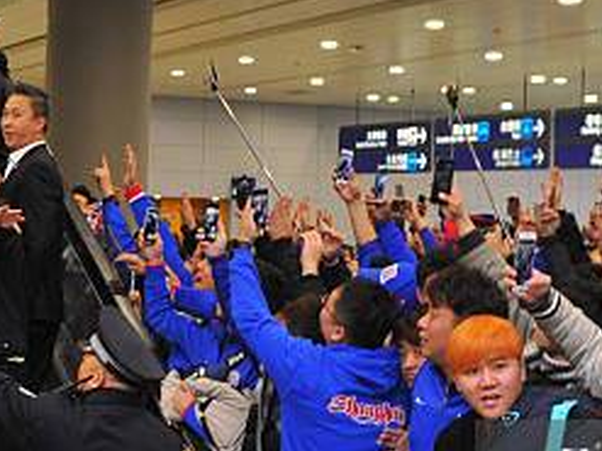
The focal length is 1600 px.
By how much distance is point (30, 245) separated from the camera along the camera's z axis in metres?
5.58

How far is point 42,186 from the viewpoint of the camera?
5.68 m

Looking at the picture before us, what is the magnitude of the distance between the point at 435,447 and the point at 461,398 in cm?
20

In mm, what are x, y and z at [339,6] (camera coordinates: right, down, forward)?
(394, -2199, 16229)

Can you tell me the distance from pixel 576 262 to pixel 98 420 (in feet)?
13.5

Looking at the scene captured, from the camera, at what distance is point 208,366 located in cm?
639

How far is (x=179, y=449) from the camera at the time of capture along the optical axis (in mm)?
4308

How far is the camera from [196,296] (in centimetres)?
670

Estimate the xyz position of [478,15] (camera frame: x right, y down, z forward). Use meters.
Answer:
(1.81, -2.13, 16.39)

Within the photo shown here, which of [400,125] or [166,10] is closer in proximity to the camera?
[166,10]

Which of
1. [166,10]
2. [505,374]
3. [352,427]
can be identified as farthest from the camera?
[166,10]

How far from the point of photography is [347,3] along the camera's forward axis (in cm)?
1603

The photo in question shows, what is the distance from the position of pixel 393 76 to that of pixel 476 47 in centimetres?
372

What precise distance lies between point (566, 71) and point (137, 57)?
8745 mm

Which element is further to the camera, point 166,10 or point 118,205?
point 166,10

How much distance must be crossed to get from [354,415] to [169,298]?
1.99 meters

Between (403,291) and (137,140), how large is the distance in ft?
27.5

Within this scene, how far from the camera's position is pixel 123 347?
4.24 meters

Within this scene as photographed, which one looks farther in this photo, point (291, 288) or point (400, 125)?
point (400, 125)

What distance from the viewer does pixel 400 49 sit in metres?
19.5

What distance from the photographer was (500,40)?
18.2 meters

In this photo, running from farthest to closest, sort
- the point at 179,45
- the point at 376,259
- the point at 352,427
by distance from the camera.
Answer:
the point at 179,45 → the point at 376,259 → the point at 352,427

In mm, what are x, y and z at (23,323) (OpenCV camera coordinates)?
(-953, 335, 5500)
